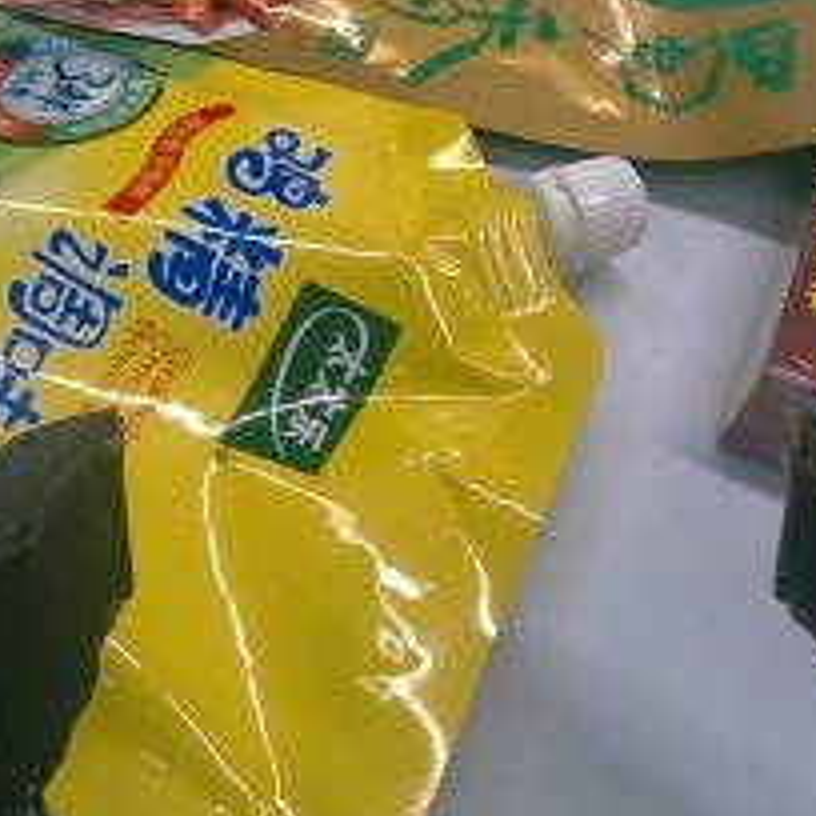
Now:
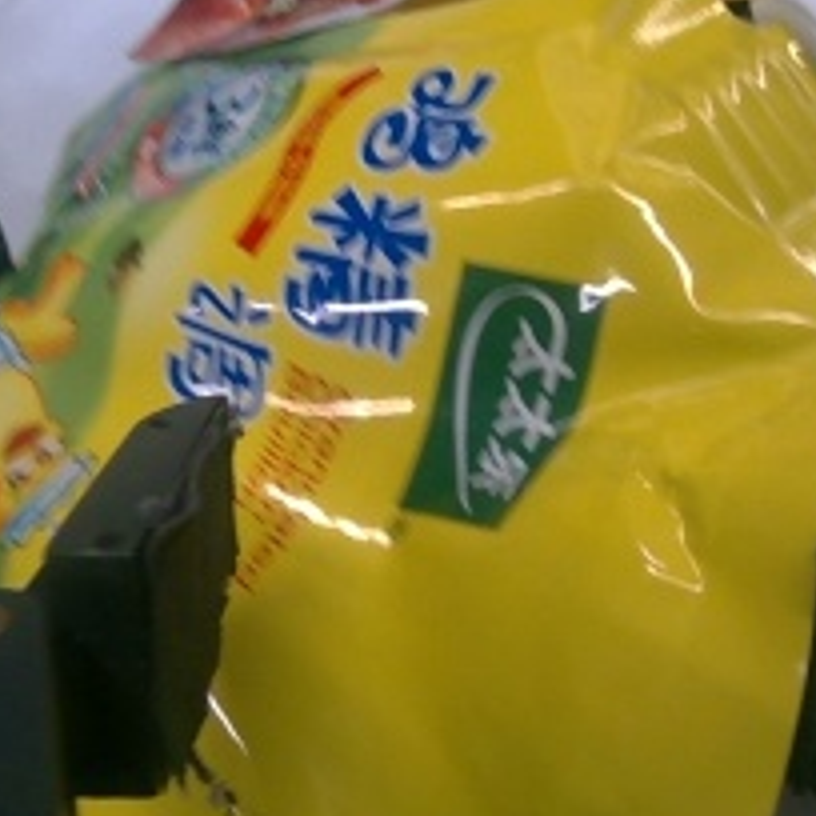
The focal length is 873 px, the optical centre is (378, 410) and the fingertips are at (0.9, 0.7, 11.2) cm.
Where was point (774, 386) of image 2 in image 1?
[492, 411]
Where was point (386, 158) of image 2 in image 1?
[247, 184]
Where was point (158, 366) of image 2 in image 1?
[0, 287]
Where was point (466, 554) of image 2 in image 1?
[278, 484]
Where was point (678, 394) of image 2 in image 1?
[433, 402]
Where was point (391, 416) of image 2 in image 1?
[222, 374]
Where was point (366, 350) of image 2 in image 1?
[211, 320]
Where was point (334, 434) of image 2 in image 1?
[167, 377]
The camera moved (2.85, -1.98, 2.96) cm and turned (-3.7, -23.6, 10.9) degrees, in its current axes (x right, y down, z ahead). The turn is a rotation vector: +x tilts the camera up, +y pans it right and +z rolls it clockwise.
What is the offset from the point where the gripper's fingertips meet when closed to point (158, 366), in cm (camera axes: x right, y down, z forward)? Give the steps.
In image 1: (0, 287)
Lens distortion: small
Without the rotation = (0, 287) rotated by (3.7, 23.6, -10.9) degrees = (358, 277)
Disparity in x = 358 - 158 = 200 px
Pixels from centre = 358 - 378 = -20 px
Depth = (focal length × move right - pixels from centre × move ahead) / disparity = (873 × 2.85 - (-20) × 2.96) / 200 = (2488.05 - (-59.2)) / 200 = 2547.25 / 200 = 12.7 cm
Right of the camera = (x - centre x) × depth / focal length = (158 - 378) × 12.7 / 873 = -3.2 cm
Down from the camera = (y - centre y) × depth / focal length = (366 - 410) × 12.7 / 873 = -0.6 cm
Offset = (right, down, depth) - fingertips = (-3.2, -0.6, 12.7) - (0.9, 0.7, 11.2) = (-4.1, -1.3, 1.5) cm
Would the fingertips close on that exact spot? no
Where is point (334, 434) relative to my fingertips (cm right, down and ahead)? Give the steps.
In image 1: (167, 377)
Lens distortion: small
Without the rotation = (167, 377) rotated by (3.7, 23.6, -10.9) degrees = (522, 327)
Disparity in x = 522 - 334 = 188 px
Pixels from centre = 522 - 378 = 144 px
Depth = (focal length × move right - pixels from centre × move ahead) / disparity = (873 × 2.85 - 144 × 2.96) / 188 = (2488.05 - 426.24) / 188 = 2061.81 / 188 = 11.0 cm
Right of the camera = (x - centre x) × depth / focal length = (334 - 378) × 11.0 / 873 = -0.6 cm
Down from the camera = (y - centre y) × depth / focal length = (434 - 410) × 11.0 / 873 = 0.3 cm
Offset = (right, down, depth) - fingertips = (-0.6, 0.3, 11.0) - (0.9, 0.7, 11.2) = (-1.5, -0.4, -0.2) cm
Would the fingertips close on that exact spot? yes
